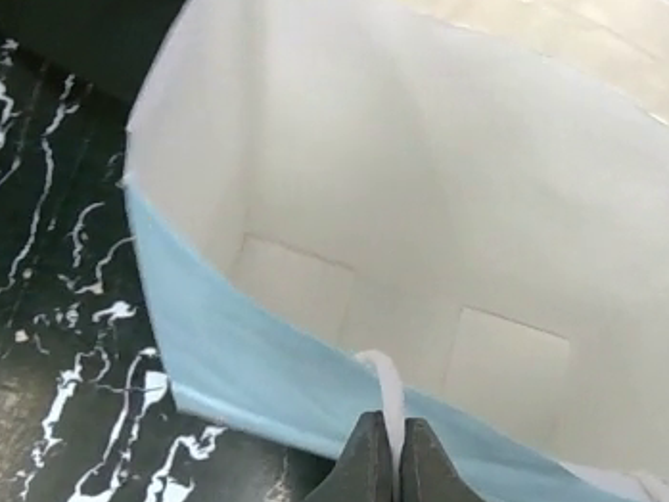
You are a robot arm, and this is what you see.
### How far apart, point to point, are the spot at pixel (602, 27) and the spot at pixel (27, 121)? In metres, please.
0.351 m

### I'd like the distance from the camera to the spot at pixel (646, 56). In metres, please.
0.236 m

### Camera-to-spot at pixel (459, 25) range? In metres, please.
0.251 m

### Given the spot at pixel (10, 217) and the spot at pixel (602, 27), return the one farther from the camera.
the spot at pixel (10, 217)

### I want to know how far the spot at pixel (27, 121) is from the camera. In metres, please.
0.468 m

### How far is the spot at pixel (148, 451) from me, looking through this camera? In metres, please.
0.426 m

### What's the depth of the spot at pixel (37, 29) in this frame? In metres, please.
0.437 m

